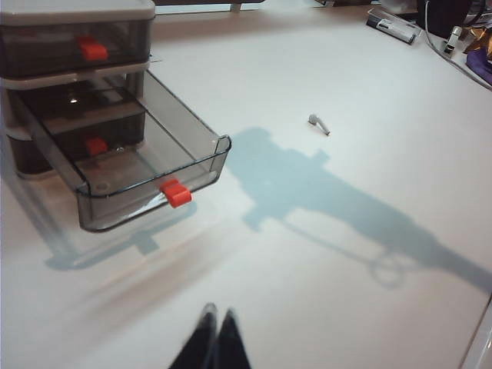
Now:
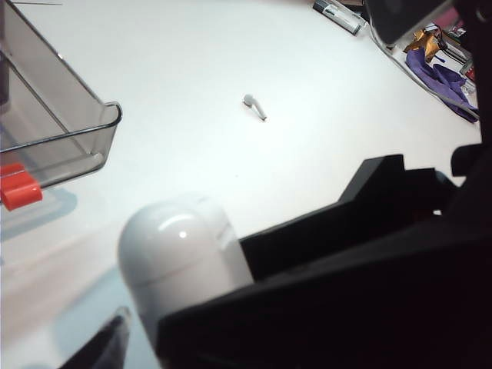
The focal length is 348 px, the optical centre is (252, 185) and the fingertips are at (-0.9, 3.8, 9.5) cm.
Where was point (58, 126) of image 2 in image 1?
[187, 156]
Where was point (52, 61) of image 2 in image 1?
[180, 109]
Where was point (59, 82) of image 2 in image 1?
[186, 124]
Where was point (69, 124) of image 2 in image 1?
[195, 154]
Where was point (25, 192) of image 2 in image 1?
[183, 196]
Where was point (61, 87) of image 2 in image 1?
[188, 127]
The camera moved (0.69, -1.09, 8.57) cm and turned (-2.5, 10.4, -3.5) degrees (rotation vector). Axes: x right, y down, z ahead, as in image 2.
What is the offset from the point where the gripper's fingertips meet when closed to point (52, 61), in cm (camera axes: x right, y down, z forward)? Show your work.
Match in image 1: (180, 109)
Lens distortion: small
Corrected for the turn = (180, 109) rotated by (2.5, -10.4, 3.5) degrees = (115, 82)
Parallax in x = 115 − 52 = 63 px
Pixels from centre = 115 − 252 = -137 px
Depth = (focal length × move right − pixels from centre × move ahead) ÷ parallax = (348 × 0.69 − (-137) × 8.57) ÷ 63 = (240.12 − (-1174.09)) ÷ 63 = 1414.21 ÷ 63 = 22.4 cm
Right of the camera = (x − centre x) × depth ÷ focal length = (52 − 252) × 22.4 ÷ 348 = -12.9 cm
Down from the camera = (y − centre y) × depth ÷ focal length = (61 − 185) × 22.4 ÷ 348 = -8.0 cm
From the fingertips = (right, down, depth) − fingertips = (-12.9, -8.0, 22.4) − (-0.9, 3.8, 9.5) = (-12.0, -11.8, 12.9) cm
If I closed now, would that point be between the fingertips? no
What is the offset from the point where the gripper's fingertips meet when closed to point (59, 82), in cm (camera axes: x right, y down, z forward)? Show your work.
Match in image 1: (186, 124)
Lens distortion: small
Corrected for the turn = (186, 124) rotated by (2.5, -10.4, 3.5) degrees = (121, 98)
Parallax in x = 121 − 59 = 62 px
Pixels from centre = 121 − 252 = -131 px
Depth = (focal length × move right − pixels from centre × move ahead) ÷ parallax = (348 × 0.69 − (-131) × 8.57) ÷ 62 = (240.12 − (-1122.67)) ÷ 62 = 1362.79 ÷ 62 = 22.0 cm
Right of the camera ≈ -12.1 cm
Down from the camera ≈ -6.4 cm
From the fingertips = (right, down, depth) − fingertips = (-12.1, -6.4, 22.0) − (-0.9, 3.8, 9.5) = (-11.2, -10.2, 12.5) cm
If I closed now, would that point be between the fingertips? no
